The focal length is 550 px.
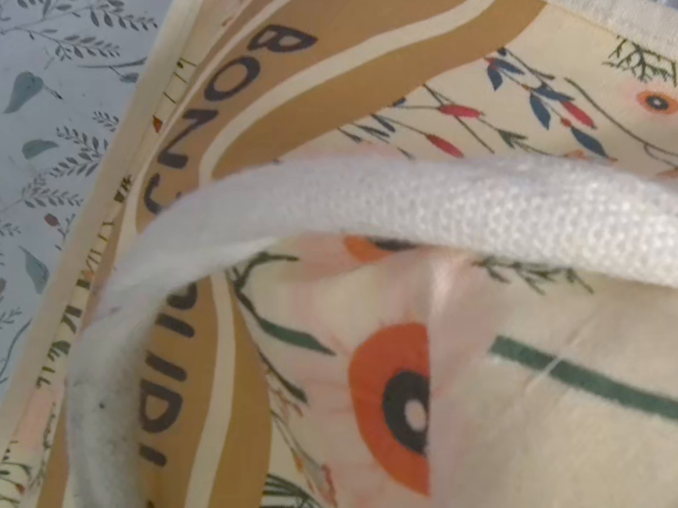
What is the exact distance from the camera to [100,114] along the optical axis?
431mm

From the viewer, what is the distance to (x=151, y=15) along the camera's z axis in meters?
0.443

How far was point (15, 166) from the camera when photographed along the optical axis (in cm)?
43.2

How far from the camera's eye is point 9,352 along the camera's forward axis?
40.2 centimetres

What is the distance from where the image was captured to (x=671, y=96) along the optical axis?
0.599 feet

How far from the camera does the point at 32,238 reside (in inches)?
16.48

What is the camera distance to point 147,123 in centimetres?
36.9

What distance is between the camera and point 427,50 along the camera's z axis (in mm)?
199
